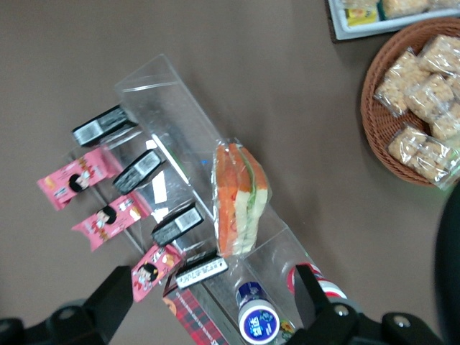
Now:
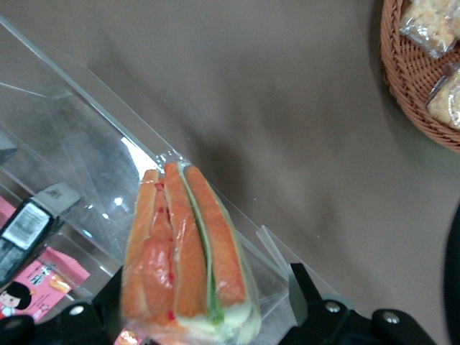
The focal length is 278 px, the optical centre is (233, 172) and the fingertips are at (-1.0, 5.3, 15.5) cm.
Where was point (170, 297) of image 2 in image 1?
[237, 184]
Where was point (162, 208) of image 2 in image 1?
[229, 160]
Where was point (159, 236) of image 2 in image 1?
[230, 168]
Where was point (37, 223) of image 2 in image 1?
[153, 163]
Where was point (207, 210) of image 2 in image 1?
[252, 163]
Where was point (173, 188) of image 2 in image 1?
[234, 154]
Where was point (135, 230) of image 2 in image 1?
[218, 165]
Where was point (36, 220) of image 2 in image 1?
[152, 161]
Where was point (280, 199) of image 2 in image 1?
[282, 190]
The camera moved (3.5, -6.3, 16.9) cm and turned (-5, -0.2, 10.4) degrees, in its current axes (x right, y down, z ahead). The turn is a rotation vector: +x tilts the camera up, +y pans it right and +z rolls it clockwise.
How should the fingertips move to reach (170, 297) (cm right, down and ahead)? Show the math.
In image 1: (237, 184)
Lens distortion: small
With the camera's turn undone = (237, 184) rotated by (5, 0.2, -10.4) degrees = (238, 159)
Disparity in y = 159 − 297 = -138 px
Pixels from centre = 159 − 172 = -13 px
Depth = (focal length × move down − pixels from centre × move ahead) / disparity = (278 × (-6.3) − (-13) × 16.9) / (-138) = (-1751.4 − (-219.7)) / (-138) = -1531.7 / (-138) = 11.1 cm
Right of the camera = (x − centre x) × depth / focal length = (170 − 233) × 11.1 / 278 = -2.5 cm
Down from the camera = (y − centre y) × depth / focal length = (297 − 172) × 11.1 / 278 = 5.0 cm
Offset = (right, down, depth) − fingertips = (-2.5, 5.0, 11.1) − (-1.0, 5.3, 15.5) = (-1.5, -0.3, -4.4) cm
Would closing now pinch that exact spot? maybe
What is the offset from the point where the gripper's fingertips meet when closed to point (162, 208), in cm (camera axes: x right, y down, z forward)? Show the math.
In image 1: (229, 160)
Lens distortion: small
With the camera's turn undone = (229, 160) rotated by (5, 0.2, -10.4) degrees = (226, 137)
Disparity in y = 137 − 208 = -71 px
Pixels from centre = 137 − 172 = -35 px
Depth = (focal length × move down − pixels from centre × move ahead) / disparity = (278 × (-6.3) − (-35) × 16.9) / (-71) = (-1751.4 − (-591.5)) / (-71) = -1159.9 / (-71) = 16.3 cm
Right of the camera = (x − centre x) × depth / focal length = (162 − 233) × 16.3 / 278 = -4.2 cm
Down from the camera = (y − centre y) × depth / focal length = (208 − 172) × 16.3 / 278 = 2.1 cm
Offset = (right, down, depth) − fingertips = (-4.2, 2.1, 16.3) − (-1.0, 5.3, 15.5) = (-3.2, -3.2, 0.8) cm
Would closing now pinch that exact spot? no
